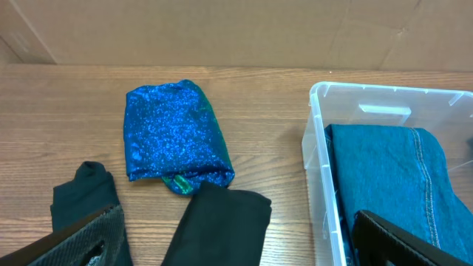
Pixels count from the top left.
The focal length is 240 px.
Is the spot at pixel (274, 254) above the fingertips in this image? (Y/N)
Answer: N
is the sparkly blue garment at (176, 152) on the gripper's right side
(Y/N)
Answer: N
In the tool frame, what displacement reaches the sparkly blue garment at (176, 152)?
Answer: left by 10.1 cm / down by 13.1 cm / forward by 27.2 cm
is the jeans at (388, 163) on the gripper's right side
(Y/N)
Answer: Y
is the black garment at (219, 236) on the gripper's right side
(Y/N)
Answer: N
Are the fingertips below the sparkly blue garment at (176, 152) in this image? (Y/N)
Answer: Y
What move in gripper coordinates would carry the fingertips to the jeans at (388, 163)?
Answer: right by 23.3 cm / down by 13.1 cm / forward by 24.0 cm
